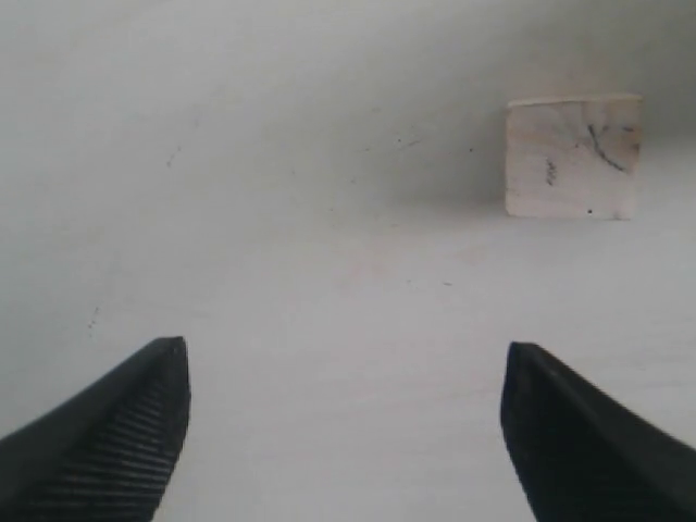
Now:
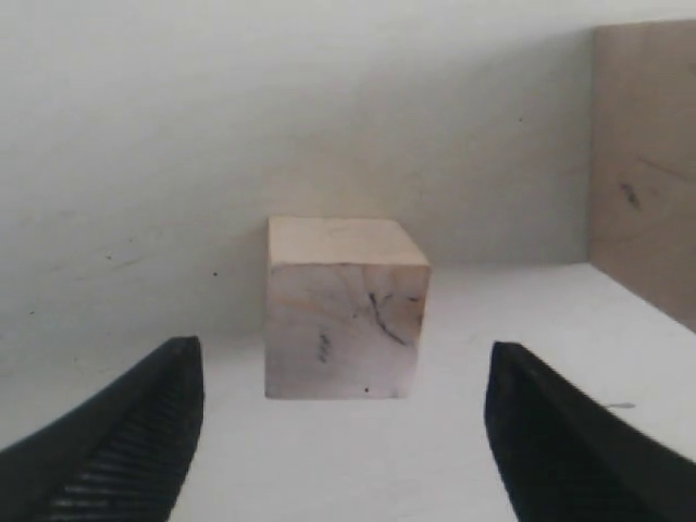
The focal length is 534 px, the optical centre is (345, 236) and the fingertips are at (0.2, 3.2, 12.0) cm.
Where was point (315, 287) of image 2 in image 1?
[542, 123]
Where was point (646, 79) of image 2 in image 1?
out of view
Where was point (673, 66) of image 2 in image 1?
out of view
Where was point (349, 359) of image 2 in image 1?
[573, 183]
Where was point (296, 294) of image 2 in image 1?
[526, 129]
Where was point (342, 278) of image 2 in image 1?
[563, 114]
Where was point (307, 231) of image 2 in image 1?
[541, 99]
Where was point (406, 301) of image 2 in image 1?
[622, 131]
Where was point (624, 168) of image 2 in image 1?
out of view
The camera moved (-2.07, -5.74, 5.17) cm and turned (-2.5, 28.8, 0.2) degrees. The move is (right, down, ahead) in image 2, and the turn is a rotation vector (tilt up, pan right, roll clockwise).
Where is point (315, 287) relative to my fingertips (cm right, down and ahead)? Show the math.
Same point in image 1: (542, 123)
Lens distortion: small
With the camera's turn undone = (542, 123) rotated by (2.5, -28.8, -0.2) degrees = (265, 104)
Parallax in y = 104 − 287 = -183 px
Pixels from centre = 104 − 236 = -132 px
Depth = (focal length × move down − pixels from centre × move ahead) / parallax = (534 × (-5.74) − (-132) × 5.17) / (-183) = (-3065.16 − (-682.44)) / (-183) = -2382.72 / (-183) = 13.0 cm
Right of the camera = (x − centre x) × depth / focal length = (315 − 345) × 13.0 / 534 = -0.7 cm
Down from the camera = (y − centre y) × depth / focal length = (287 − 236) × 13.0 / 534 = 1.2 cm
From the fingertips = (right, down, depth) − fingertips = (-0.7, 1.2, 13.0) − (0.2, 3.2, 12.0) = (-0.9, -2.0, 1.0) cm
If I closed now, would that point be between the fingertips? no
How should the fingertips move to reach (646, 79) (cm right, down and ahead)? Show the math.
Same point in image 1: out of view, so can't triangulate
Depth ≈ 14.2 cm
Right of the camera = (x − centre x) × depth / focal length = (646 − 345) × 14.2 / 534 = 8.0 cm
Down from the camera = (y − centre y) × depth / focal length = (79 − 236) × 14.2 / 534 = -4.2 cm
From the fingertips = (right, down, depth) − fingertips = (8.0, -4.2, 14.2) − (0.2, 3.2, 12.0) = (7.8, -7.4, 2.2) cm
If I closed now, would that point be between the fingertips? no
